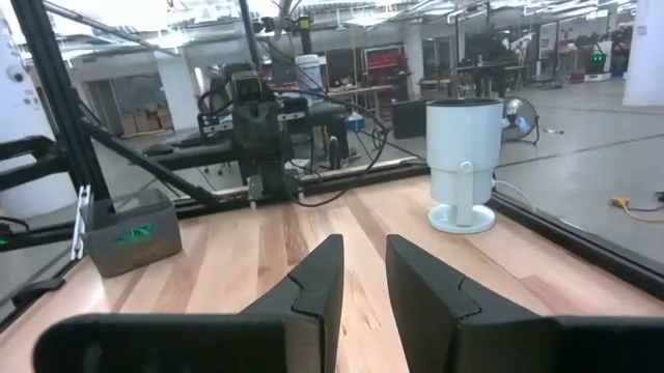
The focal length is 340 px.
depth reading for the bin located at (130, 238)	0.52 m.
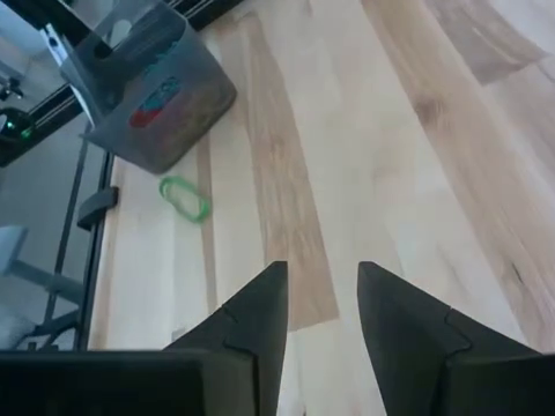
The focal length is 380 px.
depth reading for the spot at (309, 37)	0.36 m.
